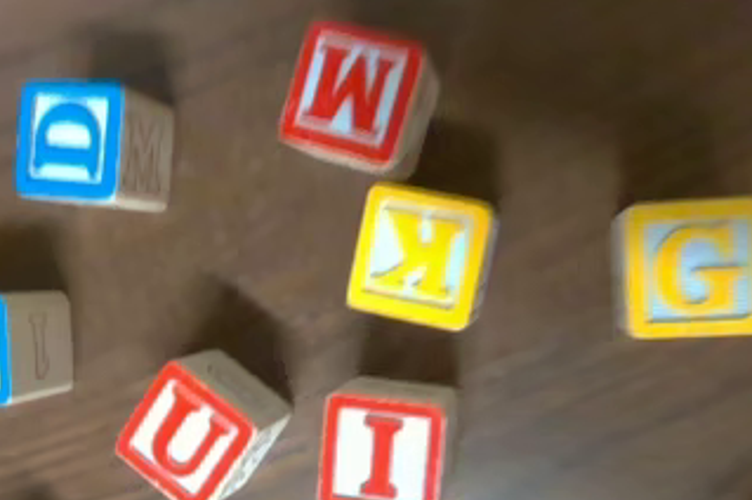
What's the grasp width for the yellow cube @ (427, 229) in centimetres? Answer in JSON.
=> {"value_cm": 3.1}
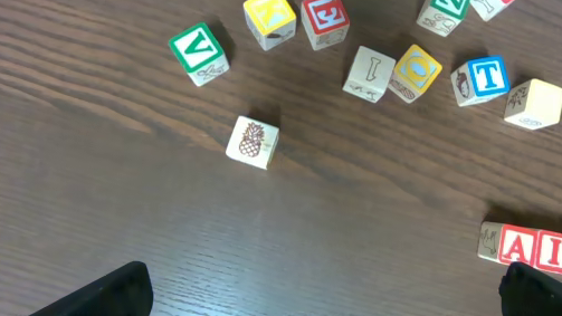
What's the grasp width for the block @ (194, 45) in centimetres? Answer in JSON.
=> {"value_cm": 3.0}
